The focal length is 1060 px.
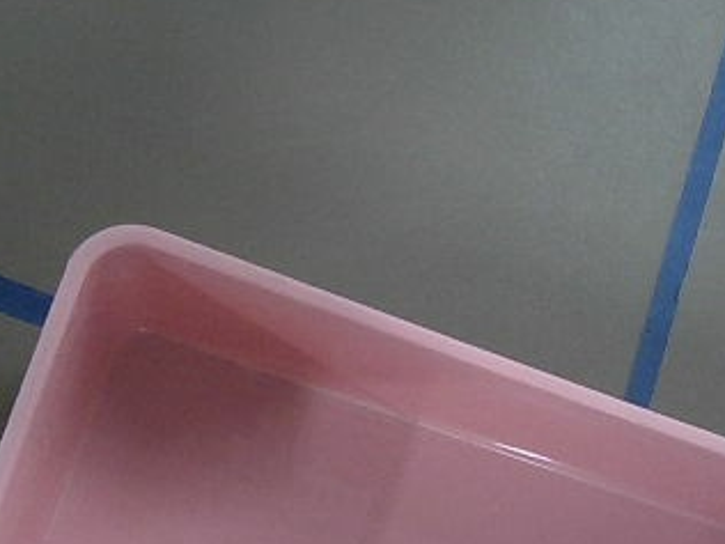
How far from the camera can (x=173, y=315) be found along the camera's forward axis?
0.966 feet

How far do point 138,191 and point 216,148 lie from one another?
0.093ft

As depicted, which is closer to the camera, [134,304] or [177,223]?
[134,304]

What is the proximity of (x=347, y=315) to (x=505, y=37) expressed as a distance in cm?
16.7

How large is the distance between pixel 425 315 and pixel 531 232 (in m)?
0.047

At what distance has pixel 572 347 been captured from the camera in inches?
14.03

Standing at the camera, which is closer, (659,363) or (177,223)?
(177,223)

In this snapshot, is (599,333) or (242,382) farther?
(599,333)

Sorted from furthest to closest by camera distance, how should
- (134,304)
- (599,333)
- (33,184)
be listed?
(599,333) > (33,184) > (134,304)

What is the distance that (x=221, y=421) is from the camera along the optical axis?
0.327 m

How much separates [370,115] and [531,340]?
92 millimetres

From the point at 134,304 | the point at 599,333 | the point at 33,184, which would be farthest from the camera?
the point at 599,333

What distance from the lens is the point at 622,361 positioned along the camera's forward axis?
1.179 ft

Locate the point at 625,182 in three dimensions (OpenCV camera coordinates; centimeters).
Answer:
(9.2, -3.1, 37.0)

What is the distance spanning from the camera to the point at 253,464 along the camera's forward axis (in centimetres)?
32.7

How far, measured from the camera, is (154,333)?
325 mm

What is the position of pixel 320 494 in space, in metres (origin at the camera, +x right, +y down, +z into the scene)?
(-0.013, 0.069, 0.330)

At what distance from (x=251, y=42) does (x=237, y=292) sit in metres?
0.130

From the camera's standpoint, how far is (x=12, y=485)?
0.758ft

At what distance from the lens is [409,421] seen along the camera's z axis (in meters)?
0.337

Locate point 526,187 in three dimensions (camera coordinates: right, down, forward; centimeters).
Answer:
(5.6, -2.9, 36.2)

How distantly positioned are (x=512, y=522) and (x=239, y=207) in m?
0.134

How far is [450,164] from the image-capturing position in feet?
1.174
